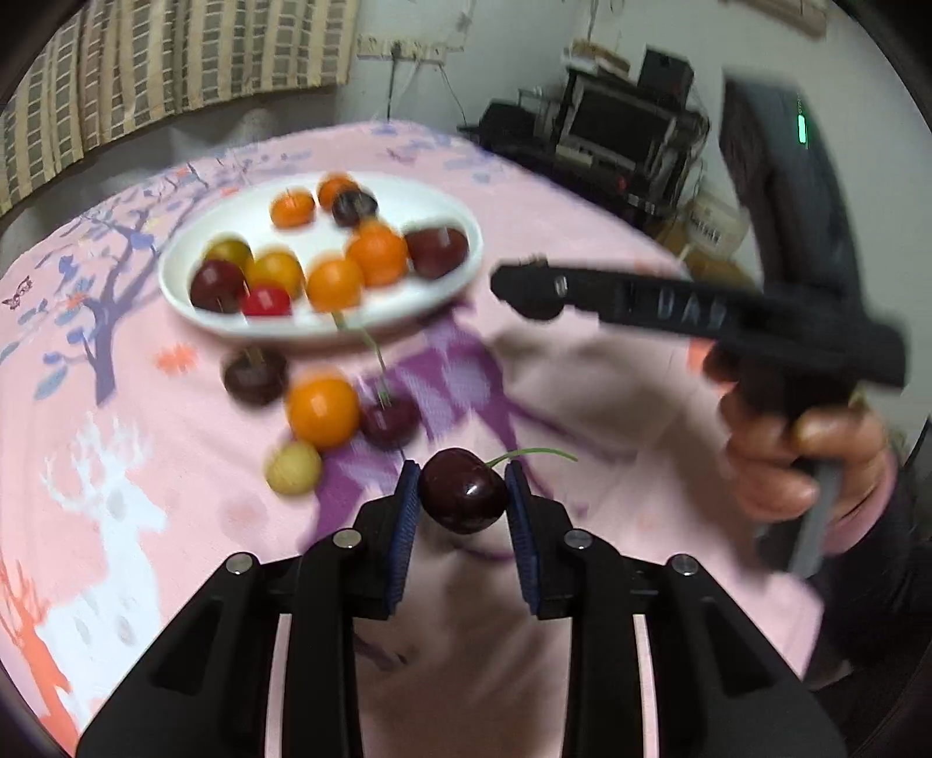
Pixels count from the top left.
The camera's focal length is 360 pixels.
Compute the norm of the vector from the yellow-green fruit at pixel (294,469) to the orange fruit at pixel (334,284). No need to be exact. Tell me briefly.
roughly 11 centimeters

